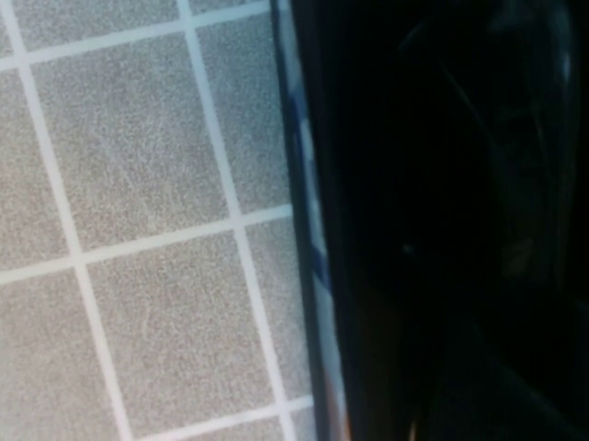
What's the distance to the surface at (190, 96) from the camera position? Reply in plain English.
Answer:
Along the camera's viewing axis, the surface at (190, 96) is 5 inches out.
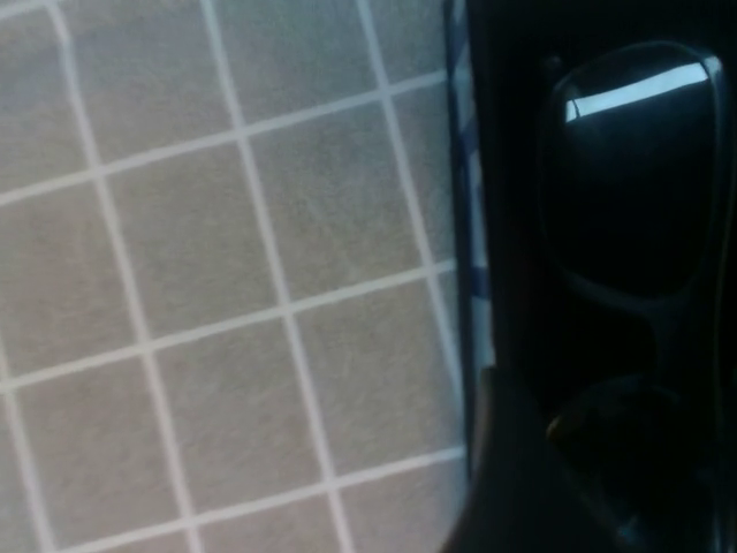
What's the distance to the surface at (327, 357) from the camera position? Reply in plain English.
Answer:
Along the camera's viewing axis, the surface at (327, 357) is 7 inches out.
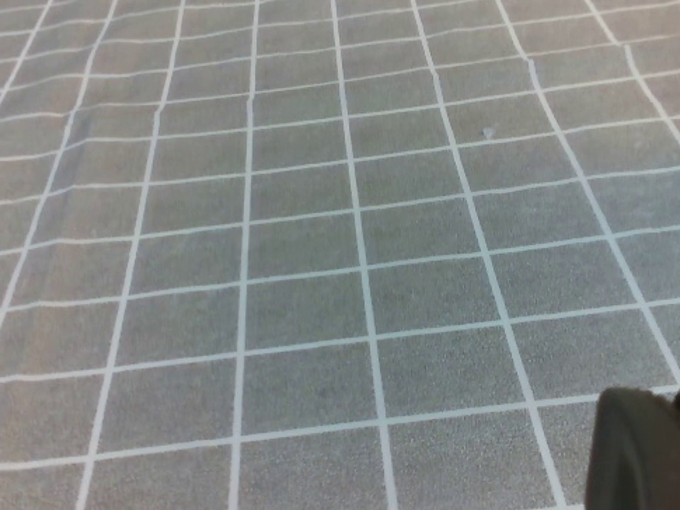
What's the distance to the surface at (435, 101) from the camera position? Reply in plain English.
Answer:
Along the camera's viewing axis, the surface at (435, 101) is 18 inches out.
